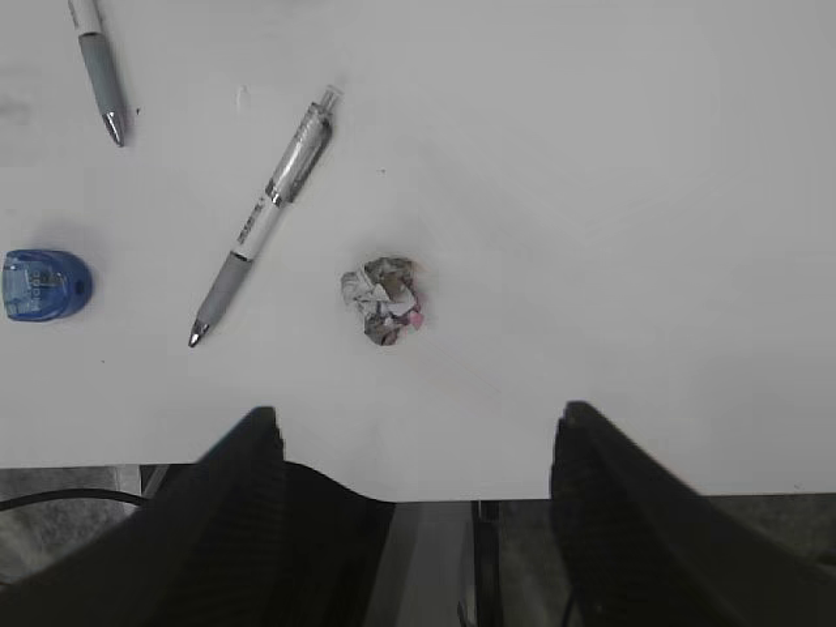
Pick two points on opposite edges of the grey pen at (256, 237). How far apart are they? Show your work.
Real size: about 14.5 cm
Edge pixels: (199, 341), (337, 91)
Size in pixels = sqrt((337 - 199)^2 + (341 - 91)^2) = 286 px
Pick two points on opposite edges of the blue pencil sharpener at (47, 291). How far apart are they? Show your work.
Real size: about 3.5 cm
Edge pixels: (47, 251), (47, 320)
Size in pixels = 320 - 251 = 69 px
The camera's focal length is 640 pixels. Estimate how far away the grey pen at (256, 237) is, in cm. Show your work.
Depth = focal length * real size / size in pixels = 640 * 14.5 / 286 = 32.4 cm
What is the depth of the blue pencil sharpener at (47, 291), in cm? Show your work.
Depth = focal length * real size / size in pixels = 640 * 3.5 / 69 = 32.5 cm
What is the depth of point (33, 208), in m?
0.339
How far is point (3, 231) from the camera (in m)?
0.342
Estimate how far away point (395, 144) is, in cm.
31.7
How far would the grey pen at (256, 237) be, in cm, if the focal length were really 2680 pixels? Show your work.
Depth = focal length * real size / size in pixels = 2680 * 14.5 / 286 = 135.9 cm
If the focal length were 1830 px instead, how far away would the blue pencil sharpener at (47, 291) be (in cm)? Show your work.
Depth = focal length * real size / size in pixels = 1830 * 3.5 / 69 = 92.8 cm
